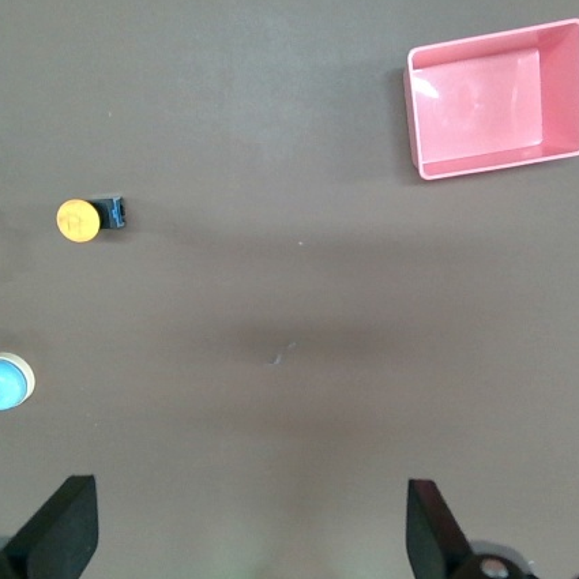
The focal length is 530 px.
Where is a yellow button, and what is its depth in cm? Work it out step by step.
Pixel: (78, 220)
Edges: (56, 220), (100, 220)
Apparent size = 100 − 56 = 44 px
True size ≈ 4.0 cm
Depth = focal length × true size / apparent size = 530 × 4.0 / 44 = 48.2 cm
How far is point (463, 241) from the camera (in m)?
0.549
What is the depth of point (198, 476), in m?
0.638
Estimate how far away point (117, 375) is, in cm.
60.3
